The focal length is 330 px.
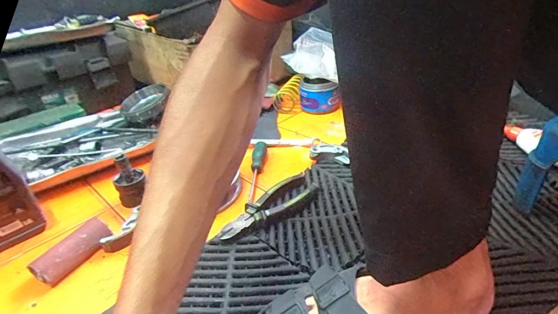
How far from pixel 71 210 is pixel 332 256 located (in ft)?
1.464

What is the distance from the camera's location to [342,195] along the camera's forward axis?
1.809 feet

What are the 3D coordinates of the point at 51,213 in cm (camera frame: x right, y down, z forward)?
(-37.9, 9.5, 54.8)

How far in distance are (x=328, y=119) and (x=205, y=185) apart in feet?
1.872

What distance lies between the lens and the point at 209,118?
0.253m

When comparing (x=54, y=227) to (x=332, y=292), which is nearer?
(x=332, y=292)

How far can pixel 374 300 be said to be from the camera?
30.3cm

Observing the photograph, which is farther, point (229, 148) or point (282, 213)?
point (282, 213)

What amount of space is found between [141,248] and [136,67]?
3.148ft

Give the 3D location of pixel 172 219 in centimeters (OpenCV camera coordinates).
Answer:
(-7.4, 4.4, 22.8)

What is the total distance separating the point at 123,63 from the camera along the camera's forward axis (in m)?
0.966

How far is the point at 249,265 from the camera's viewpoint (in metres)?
0.440

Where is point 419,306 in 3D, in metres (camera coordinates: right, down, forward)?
(0.121, 0.129, 0.284)

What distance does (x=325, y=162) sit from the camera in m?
0.614

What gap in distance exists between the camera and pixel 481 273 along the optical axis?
0.278 metres

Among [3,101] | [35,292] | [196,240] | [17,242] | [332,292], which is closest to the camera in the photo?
[196,240]

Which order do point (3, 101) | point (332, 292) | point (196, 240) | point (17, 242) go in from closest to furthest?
point (196, 240)
point (332, 292)
point (17, 242)
point (3, 101)

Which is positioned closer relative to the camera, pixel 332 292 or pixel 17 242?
pixel 332 292

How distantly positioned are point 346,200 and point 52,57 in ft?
2.720

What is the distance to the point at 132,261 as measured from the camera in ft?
0.721

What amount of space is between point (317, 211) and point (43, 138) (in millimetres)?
665

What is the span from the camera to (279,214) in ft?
1.665

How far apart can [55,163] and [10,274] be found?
285 mm
